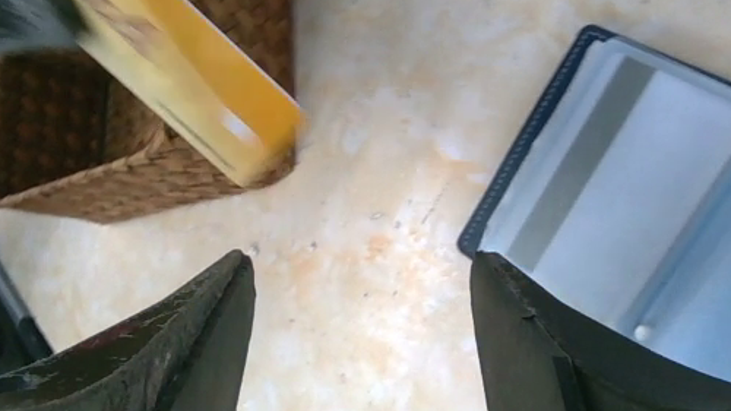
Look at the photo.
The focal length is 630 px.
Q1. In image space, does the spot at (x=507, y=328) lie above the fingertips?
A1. No.

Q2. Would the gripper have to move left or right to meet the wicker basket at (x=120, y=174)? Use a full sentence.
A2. Relative to my fingers, the wicker basket is on my left.

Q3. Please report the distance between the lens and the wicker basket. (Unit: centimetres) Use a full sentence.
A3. The depth of the wicker basket is 30.8 cm.

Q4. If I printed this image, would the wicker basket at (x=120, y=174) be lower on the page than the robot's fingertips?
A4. No.

